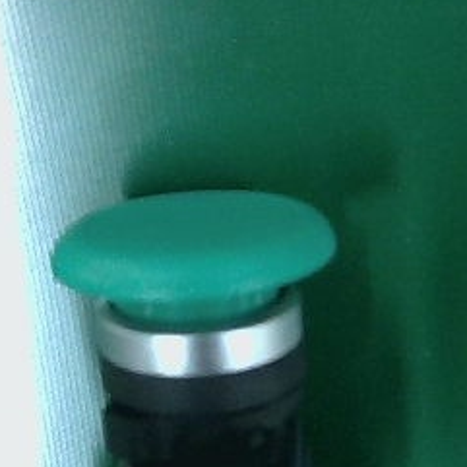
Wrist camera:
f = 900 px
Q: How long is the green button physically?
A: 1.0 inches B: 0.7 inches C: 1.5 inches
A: C
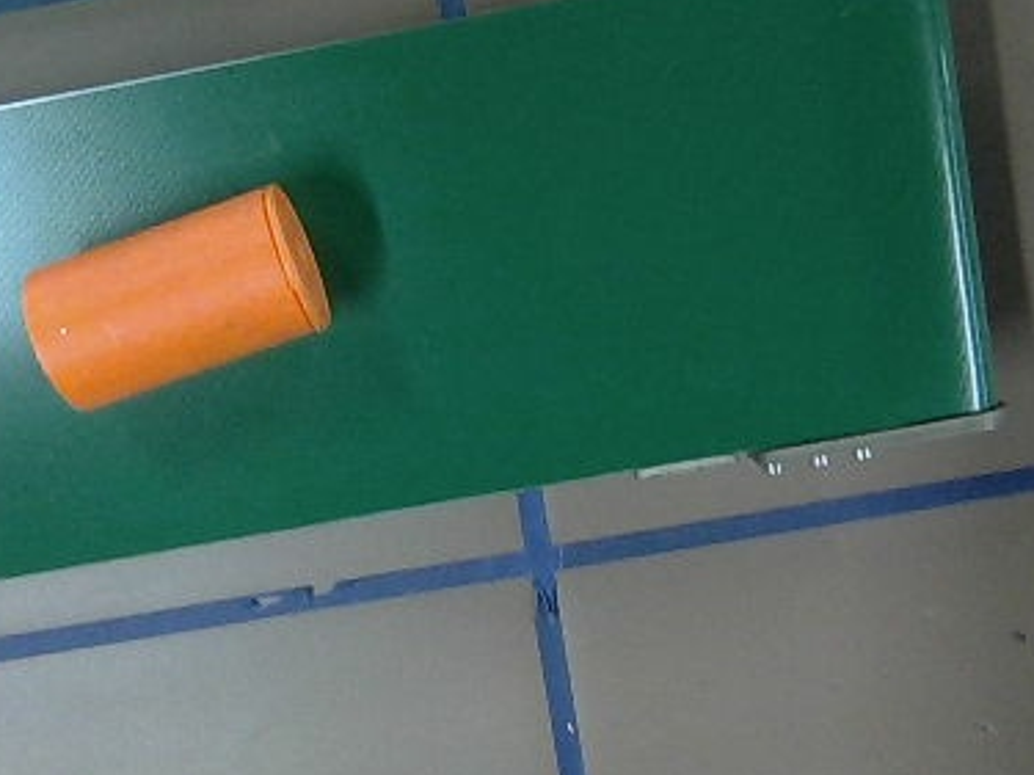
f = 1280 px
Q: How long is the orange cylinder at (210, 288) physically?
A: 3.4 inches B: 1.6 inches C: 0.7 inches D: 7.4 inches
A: A
